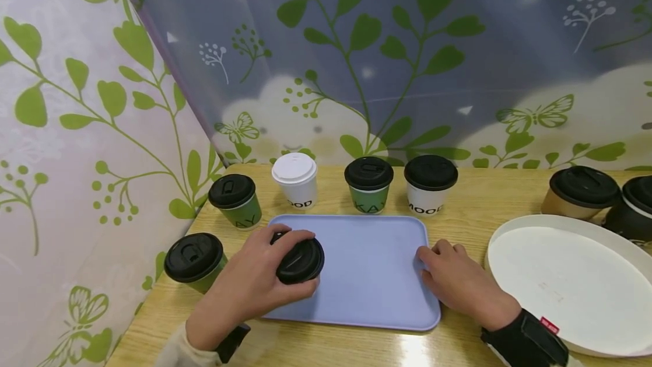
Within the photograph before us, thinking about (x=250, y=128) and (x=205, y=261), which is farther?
(x=250, y=128)

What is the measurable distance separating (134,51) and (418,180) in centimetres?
54.5

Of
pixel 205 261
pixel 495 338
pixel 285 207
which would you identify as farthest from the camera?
pixel 285 207

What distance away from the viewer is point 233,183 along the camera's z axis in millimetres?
539

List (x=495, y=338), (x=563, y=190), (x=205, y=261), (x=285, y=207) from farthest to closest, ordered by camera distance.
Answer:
(x=285, y=207) > (x=563, y=190) > (x=205, y=261) > (x=495, y=338)

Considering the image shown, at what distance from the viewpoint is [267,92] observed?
60.4 centimetres

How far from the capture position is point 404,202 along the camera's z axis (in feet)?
2.004

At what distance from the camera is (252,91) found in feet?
2.000

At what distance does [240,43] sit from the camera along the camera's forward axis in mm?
538

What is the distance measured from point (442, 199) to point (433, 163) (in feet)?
0.294

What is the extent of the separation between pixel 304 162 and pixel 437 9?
0.347m

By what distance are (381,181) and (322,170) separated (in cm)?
21.4

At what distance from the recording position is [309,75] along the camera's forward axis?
0.551m

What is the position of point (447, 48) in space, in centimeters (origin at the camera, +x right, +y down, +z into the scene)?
(19.6, -24.4, 47.6)

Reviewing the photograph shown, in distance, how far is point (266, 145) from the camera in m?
0.713

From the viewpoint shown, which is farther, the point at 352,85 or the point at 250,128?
the point at 250,128

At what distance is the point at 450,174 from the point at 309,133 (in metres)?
0.320

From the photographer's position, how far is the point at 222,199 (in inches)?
20.94

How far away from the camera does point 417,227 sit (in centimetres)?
56.2

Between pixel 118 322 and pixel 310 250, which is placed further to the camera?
pixel 118 322

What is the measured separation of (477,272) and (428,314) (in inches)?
4.00

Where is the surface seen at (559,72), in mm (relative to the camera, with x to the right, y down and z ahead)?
(384, -203, 492)

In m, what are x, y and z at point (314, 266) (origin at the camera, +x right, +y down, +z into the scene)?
(-0.015, 0.121, 0.390)
